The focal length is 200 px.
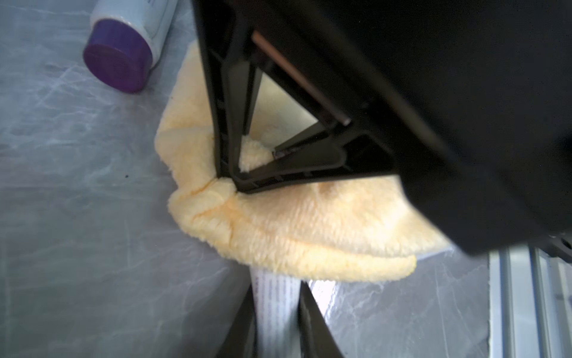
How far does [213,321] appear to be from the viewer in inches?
3.54

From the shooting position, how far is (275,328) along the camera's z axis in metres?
0.078

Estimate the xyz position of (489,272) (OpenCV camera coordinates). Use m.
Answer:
(0.149, 0.064, 0.142)

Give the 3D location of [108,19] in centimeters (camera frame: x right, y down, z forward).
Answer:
(-8.8, -7.4, 10.1)

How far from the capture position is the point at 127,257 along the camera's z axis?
0.090m

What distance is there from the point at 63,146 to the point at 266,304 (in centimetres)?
12.1

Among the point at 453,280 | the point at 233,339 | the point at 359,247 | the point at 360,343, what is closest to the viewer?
the point at 233,339

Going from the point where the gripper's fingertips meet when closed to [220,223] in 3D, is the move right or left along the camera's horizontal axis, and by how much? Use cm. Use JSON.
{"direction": "left", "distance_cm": 2.7}

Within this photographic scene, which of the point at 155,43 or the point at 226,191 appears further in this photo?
the point at 155,43

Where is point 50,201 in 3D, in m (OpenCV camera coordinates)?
(-0.104, 0.011, 0.090)

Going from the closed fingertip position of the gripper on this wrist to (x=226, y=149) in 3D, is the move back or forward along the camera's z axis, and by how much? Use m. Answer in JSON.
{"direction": "back", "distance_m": 0.018}

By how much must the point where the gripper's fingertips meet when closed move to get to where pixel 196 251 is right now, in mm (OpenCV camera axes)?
(-42, -16, 3)

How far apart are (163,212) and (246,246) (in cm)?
4.8

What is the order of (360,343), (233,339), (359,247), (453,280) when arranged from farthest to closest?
1. (453,280)
2. (360,343)
3. (359,247)
4. (233,339)

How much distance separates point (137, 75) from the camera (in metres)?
0.111

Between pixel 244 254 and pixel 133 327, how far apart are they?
0.053 metres

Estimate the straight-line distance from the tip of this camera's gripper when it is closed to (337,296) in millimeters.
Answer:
34

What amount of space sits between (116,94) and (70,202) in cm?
6.1

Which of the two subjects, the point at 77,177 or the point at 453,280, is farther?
the point at 453,280

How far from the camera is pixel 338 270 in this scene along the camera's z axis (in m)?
0.084

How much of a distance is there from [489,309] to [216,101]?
0.200m

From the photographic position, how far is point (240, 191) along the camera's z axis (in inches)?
3.55

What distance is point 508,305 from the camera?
13.6 cm

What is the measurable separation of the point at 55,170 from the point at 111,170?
0.022m

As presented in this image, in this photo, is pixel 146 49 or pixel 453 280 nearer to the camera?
pixel 146 49

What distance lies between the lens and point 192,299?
3.57 inches

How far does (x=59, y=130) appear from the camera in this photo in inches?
3.98
